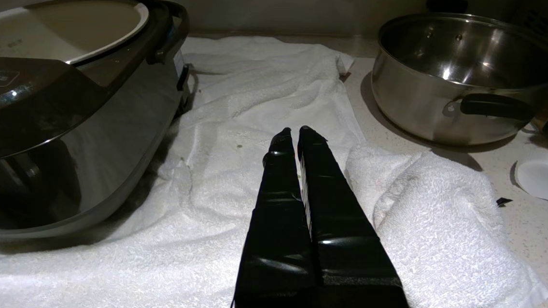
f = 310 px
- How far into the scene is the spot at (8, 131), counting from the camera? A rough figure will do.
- 0.23 m
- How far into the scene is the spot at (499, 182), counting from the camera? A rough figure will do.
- 0.41 m
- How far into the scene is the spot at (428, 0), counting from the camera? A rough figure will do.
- 0.57 m
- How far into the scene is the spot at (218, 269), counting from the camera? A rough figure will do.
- 0.31 m
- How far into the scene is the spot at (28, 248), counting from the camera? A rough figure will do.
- 0.33 m
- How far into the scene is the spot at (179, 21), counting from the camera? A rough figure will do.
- 0.42 m
